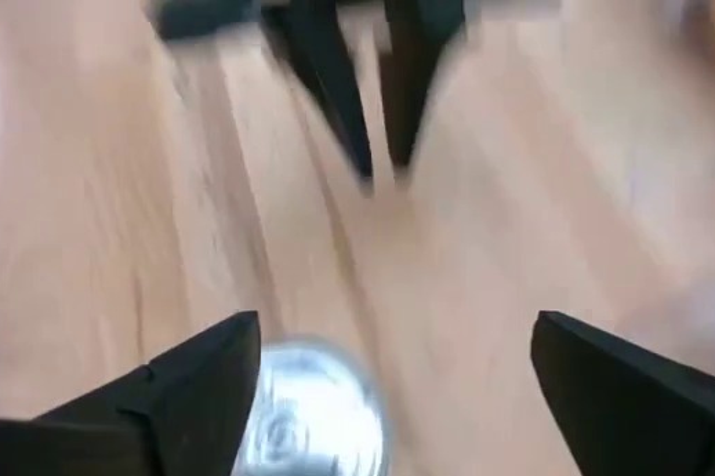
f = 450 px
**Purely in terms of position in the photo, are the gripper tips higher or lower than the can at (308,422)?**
higher

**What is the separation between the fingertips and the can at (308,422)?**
about 9.7 centimeters

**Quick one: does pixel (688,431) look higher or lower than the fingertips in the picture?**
lower

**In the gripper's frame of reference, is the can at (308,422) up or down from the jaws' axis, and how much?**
down 7.7 centimeters

